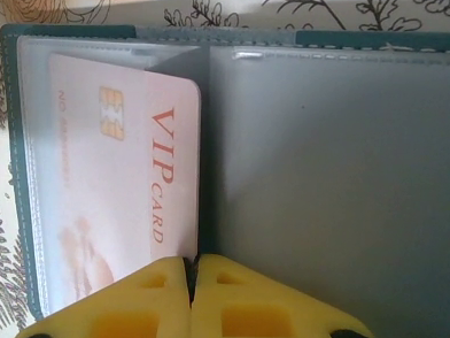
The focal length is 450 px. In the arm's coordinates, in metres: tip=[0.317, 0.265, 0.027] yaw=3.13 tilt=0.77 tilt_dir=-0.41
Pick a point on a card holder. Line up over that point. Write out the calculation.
Card holder: at (365, 213)
Where the gripper would land: (231, 253)
Gap right in the picture ≈ 0.033 m
Gap up in the picture ≈ 0.020 m
Picture right, in the arm's axes = (cos(yaw), sin(yaw)) = (cos(3.13), sin(3.13)) = (-1.000, 0.012)
Picture up, in the arm's axes = (-sin(yaw), cos(yaw)) = (-0.012, -1.000)
Move = gap right × picture right + gap up × picture up = 0.033 × (-1.000, 0.012) + 0.020 × (-0.012, -1.000) = (-0.033, -0.020) m
Target = tip + move = (0.317, 0.265) + (-0.033, -0.020) = (0.284, 0.245) m
Distance to move = √((-0.033)² + (-0.020)²) = 0.039 m
Lined up before moving (within 0.02 m)? 0.039 ≥ 0.02, so no
